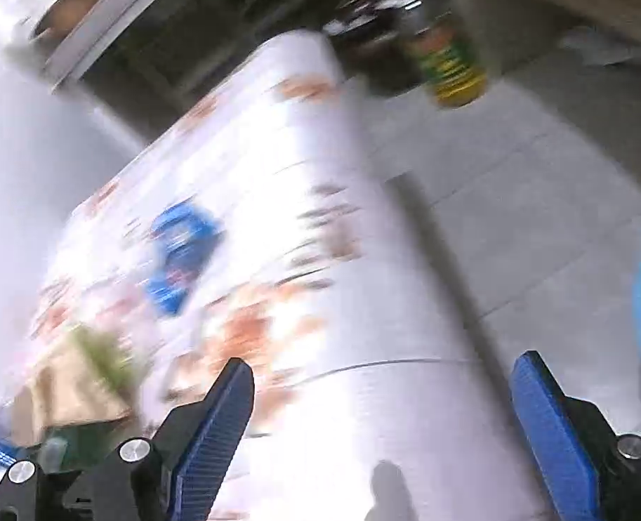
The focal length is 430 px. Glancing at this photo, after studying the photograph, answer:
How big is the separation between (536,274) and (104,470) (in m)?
0.712

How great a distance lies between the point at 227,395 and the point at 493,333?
63.8 cm

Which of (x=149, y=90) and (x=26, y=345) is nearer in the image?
(x=26, y=345)

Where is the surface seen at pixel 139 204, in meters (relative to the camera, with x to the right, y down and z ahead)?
(-0.247, -0.073, 0.547)

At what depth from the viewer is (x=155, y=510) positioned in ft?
0.217

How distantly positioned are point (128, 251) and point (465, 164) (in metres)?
0.712

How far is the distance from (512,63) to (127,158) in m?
1.117

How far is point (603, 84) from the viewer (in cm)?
75.3

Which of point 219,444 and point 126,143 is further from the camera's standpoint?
point 126,143

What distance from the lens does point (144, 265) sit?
0.419 m

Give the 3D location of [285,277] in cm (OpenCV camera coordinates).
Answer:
(-2.1, 1.0, 26.2)

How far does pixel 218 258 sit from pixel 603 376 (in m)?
0.534

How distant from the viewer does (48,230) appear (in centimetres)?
79.1

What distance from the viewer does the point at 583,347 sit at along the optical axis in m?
0.544

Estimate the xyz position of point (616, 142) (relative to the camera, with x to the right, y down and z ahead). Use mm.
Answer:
(563, -230, 669)

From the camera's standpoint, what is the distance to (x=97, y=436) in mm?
281

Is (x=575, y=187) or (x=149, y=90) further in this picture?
(x=149, y=90)

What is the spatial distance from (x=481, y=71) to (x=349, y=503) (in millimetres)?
1072

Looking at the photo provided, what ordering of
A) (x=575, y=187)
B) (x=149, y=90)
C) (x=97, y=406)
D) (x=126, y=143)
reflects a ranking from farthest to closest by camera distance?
(x=149, y=90) > (x=126, y=143) > (x=575, y=187) > (x=97, y=406)

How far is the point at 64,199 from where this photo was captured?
0.877 m

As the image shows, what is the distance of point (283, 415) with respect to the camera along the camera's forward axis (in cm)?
20.4

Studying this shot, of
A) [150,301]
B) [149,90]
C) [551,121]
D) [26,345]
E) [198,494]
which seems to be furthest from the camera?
[149,90]

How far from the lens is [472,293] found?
2.361 feet
